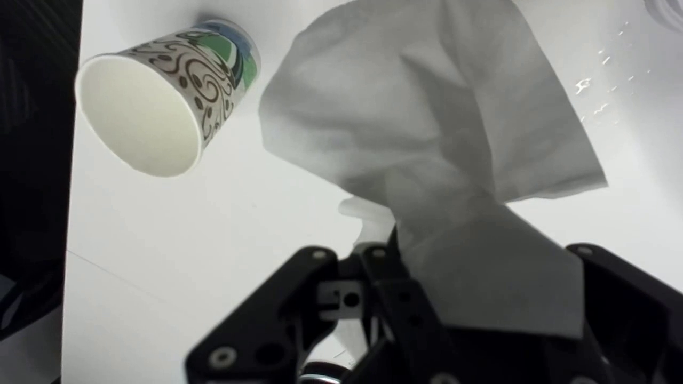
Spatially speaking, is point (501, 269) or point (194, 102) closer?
point (501, 269)

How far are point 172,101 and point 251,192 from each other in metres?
0.193

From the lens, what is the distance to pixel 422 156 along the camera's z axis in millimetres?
142

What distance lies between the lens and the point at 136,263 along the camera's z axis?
0.592 meters

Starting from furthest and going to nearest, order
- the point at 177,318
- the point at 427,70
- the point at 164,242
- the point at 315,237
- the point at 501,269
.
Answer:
the point at 177,318, the point at 164,242, the point at 315,237, the point at 427,70, the point at 501,269

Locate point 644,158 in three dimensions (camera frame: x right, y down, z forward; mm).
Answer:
(217, -26, 283)

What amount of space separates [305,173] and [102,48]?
0.216 meters

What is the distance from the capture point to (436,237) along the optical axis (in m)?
0.125

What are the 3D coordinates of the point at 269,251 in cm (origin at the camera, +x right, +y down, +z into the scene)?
(-9.3, 7.1, 48.1)

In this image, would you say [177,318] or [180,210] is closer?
[180,210]

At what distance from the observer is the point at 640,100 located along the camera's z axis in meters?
0.260

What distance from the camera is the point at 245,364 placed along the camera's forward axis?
0.081 meters

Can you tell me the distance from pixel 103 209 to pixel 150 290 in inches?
6.83

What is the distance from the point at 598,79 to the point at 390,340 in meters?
0.258

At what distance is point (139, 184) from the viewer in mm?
471

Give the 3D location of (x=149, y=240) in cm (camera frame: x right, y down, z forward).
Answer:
(-27.1, 6.5, 54.3)

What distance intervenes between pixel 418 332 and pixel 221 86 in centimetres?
21.8

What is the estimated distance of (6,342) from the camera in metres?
1.195

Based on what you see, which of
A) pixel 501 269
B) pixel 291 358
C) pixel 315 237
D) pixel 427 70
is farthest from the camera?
pixel 315 237

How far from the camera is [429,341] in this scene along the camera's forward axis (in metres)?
0.080

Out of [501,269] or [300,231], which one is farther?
[300,231]

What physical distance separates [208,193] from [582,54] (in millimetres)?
372

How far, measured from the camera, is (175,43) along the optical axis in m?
0.242
